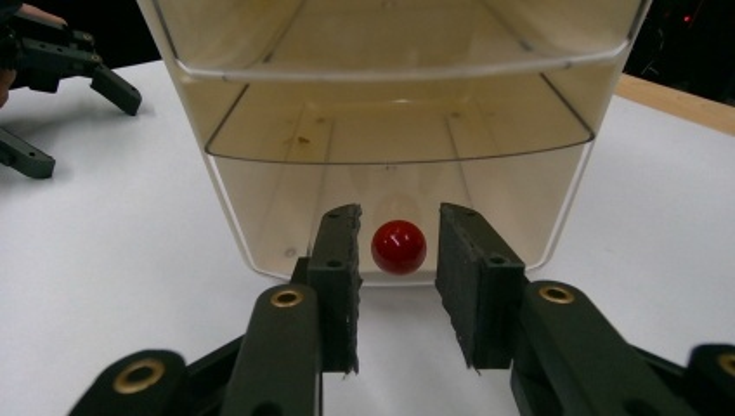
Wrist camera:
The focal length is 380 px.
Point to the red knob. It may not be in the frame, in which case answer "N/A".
(399, 245)

